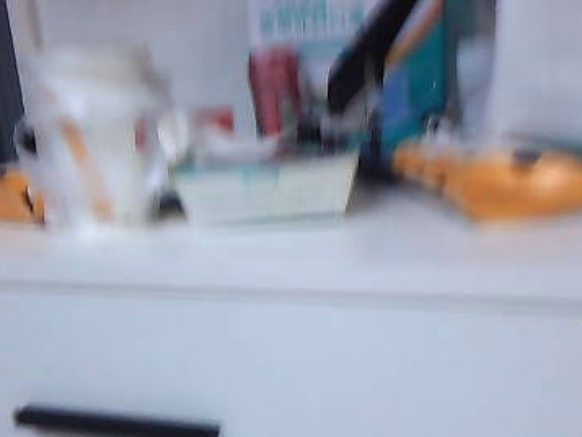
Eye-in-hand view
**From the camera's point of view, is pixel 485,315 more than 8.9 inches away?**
Yes.

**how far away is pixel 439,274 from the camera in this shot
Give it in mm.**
About 388 millimeters.

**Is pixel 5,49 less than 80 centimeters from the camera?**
No.

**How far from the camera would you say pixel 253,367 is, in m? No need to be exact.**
About 0.44 meters.

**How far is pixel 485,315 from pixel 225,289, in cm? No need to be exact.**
About 15 centimeters.

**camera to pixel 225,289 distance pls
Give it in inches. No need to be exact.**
About 17 inches.

